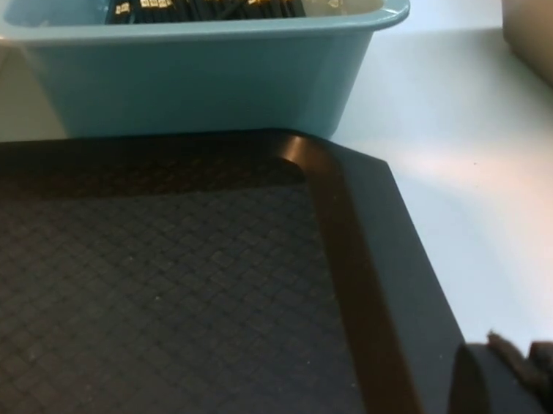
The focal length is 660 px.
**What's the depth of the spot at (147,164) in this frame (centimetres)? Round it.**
Approximately 40 centimeters.

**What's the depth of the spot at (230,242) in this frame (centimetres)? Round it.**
Approximately 35 centimeters.

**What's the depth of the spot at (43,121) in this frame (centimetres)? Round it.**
Approximately 44 centimeters.

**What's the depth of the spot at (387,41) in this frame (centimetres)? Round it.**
Approximately 55 centimeters.

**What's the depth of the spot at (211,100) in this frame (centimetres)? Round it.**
Approximately 39 centimeters.

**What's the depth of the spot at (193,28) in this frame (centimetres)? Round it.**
Approximately 34 centimeters.

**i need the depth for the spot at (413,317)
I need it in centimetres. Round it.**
Approximately 27 centimeters.

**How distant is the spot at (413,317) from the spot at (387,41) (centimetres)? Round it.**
Approximately 34 centimeters.

